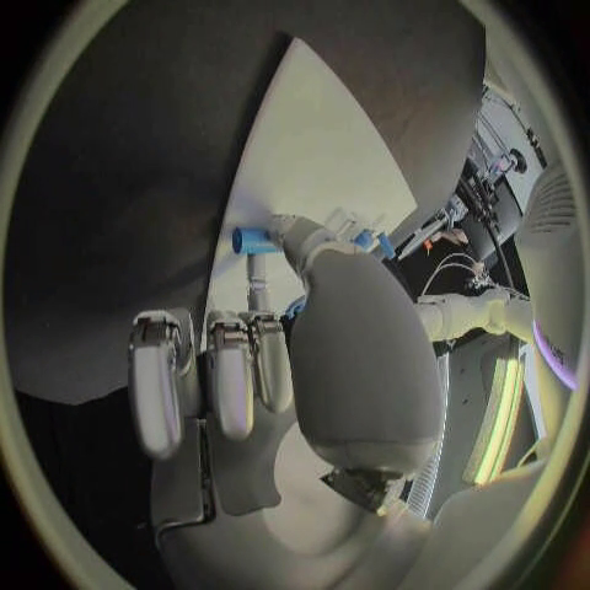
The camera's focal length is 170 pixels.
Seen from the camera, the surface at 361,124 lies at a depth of 8 centimetres.
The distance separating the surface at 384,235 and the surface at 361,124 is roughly 23 centimetres.
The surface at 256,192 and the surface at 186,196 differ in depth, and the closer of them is the surface at 186,196.
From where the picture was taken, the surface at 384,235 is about 27 centimetres away.
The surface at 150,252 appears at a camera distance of 8 centimetres.
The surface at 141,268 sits 9 centimetres from the camera.
